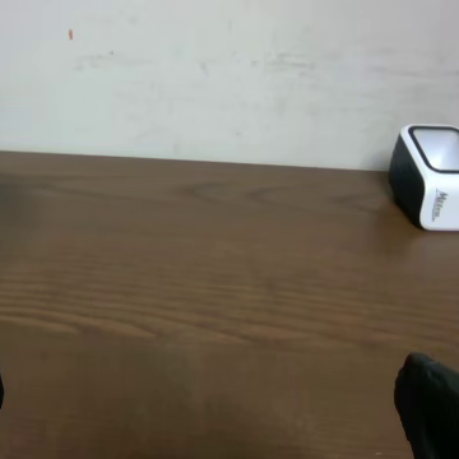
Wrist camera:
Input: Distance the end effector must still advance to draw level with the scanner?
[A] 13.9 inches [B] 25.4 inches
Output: A
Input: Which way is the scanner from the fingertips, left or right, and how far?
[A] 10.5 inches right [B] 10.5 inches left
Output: A
